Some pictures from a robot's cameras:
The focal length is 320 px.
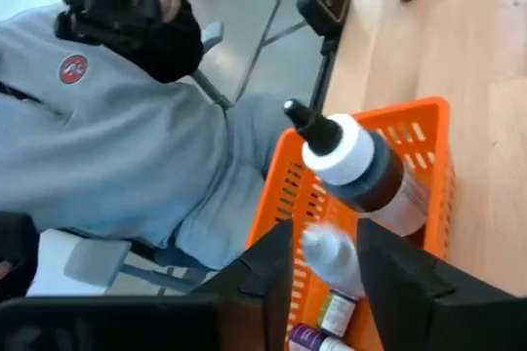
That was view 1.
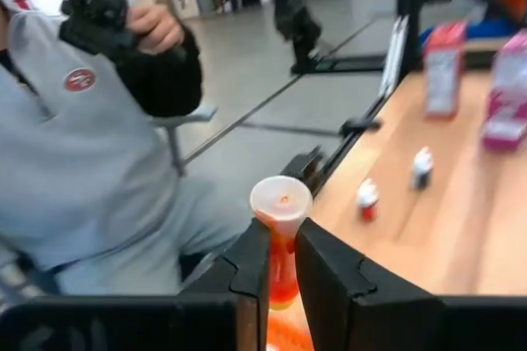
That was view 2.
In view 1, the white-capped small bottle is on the right.
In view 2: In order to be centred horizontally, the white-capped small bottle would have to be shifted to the left.
